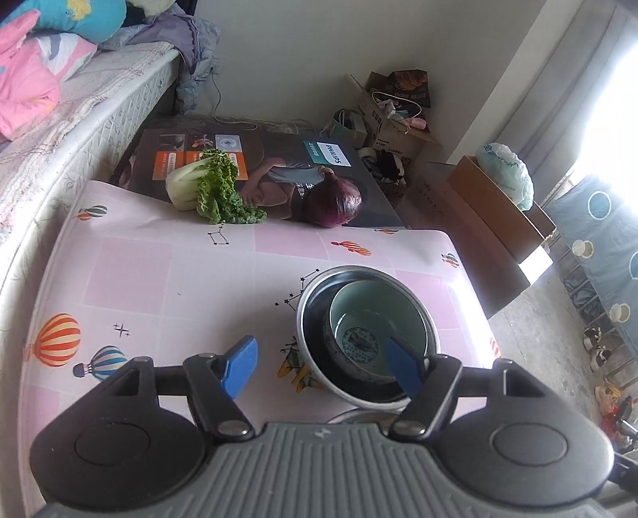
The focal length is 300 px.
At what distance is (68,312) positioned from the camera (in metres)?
0.240

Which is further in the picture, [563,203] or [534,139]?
[563,203]

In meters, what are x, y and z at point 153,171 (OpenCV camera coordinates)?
(-0.320, -0.193, 0.480)

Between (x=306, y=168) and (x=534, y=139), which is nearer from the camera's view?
(x=306, y=168)

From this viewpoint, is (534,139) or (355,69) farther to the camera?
(355,69)

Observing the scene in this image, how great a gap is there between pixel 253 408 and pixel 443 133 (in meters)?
1.519

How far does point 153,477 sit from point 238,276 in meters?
0.317

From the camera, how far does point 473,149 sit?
127.3 centimetres

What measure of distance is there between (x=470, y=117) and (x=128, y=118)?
1403 mm

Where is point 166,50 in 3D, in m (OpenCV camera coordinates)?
(-0.563, -0.807, 0.742)

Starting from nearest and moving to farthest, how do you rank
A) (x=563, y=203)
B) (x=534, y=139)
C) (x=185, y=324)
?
1. (x=185, y=324)
2. (x=534, y=139)
3. (x=563, y=203)

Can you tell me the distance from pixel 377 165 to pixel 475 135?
53.7cm

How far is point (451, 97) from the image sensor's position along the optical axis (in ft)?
4.024

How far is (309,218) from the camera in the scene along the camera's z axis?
1.639 ft

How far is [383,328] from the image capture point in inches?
13.51

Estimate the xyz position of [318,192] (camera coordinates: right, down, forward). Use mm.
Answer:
(-5, -132, 484)

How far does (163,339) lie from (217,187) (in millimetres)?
244

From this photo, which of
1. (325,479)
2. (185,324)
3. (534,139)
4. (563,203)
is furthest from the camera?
(563,203)

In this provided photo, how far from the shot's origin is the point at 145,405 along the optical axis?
0.060 m

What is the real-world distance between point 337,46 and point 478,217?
1.193 meters

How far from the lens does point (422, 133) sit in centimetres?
134.6

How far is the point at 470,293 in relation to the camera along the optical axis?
49.3 cm

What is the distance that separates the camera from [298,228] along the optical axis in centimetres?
47.8
